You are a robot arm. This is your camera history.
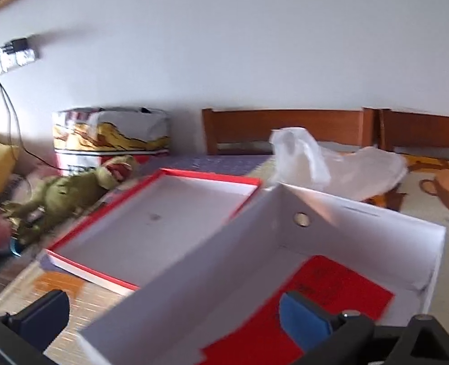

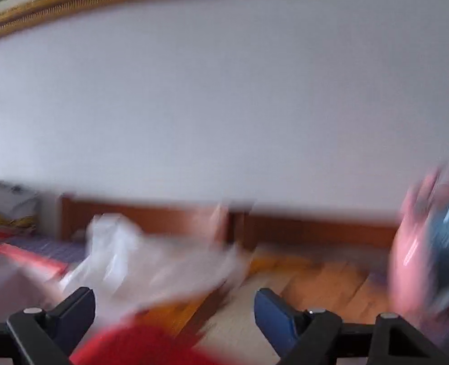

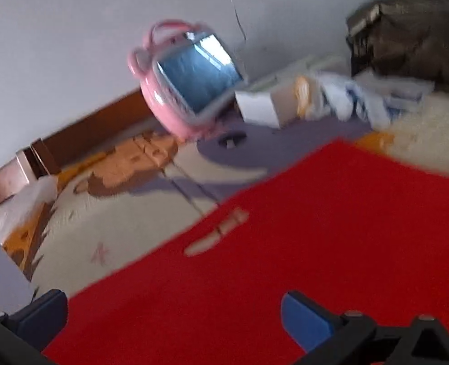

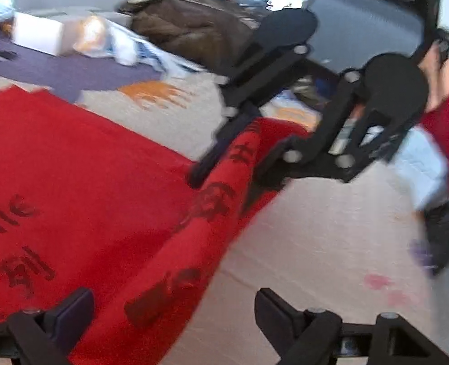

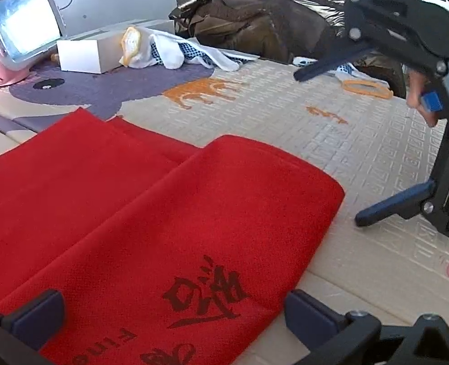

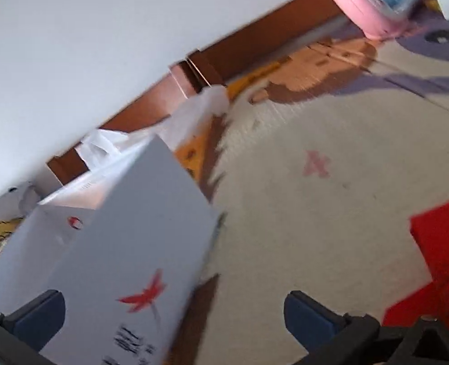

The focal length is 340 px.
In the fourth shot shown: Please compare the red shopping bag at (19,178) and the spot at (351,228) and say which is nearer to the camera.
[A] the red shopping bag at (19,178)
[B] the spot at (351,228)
A

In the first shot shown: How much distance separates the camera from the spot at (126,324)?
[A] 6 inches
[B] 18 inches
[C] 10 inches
C

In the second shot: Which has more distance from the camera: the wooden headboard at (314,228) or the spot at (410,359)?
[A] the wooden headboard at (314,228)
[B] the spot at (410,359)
A

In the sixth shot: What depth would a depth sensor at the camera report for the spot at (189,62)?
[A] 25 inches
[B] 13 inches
A

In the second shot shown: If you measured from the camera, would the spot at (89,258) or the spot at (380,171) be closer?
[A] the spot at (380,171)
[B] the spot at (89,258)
B

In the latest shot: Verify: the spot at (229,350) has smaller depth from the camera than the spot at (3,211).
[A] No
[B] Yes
B

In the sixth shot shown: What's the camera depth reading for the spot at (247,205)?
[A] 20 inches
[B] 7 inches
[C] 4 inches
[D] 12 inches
D

